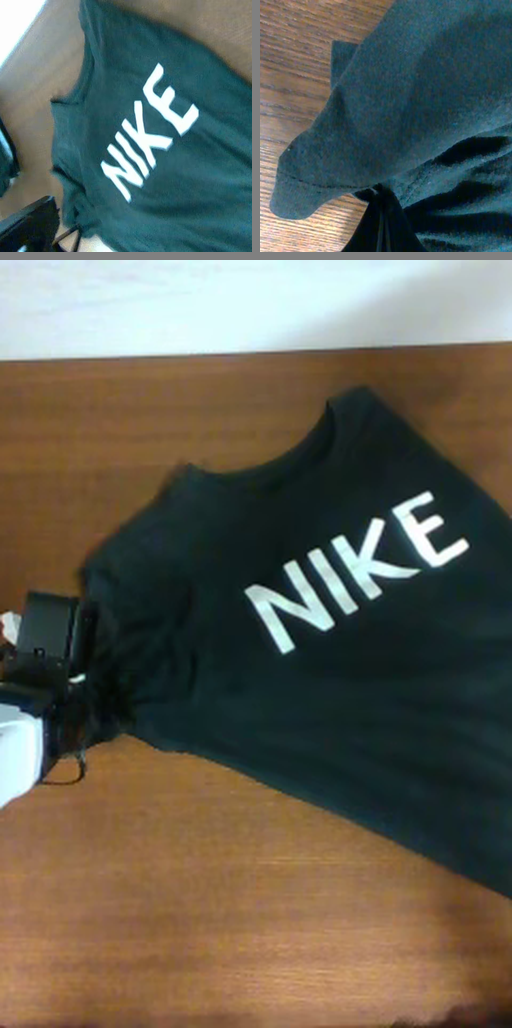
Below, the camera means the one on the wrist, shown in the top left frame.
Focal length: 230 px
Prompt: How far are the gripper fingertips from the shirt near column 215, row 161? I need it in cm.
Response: Around 19.5 centimeters

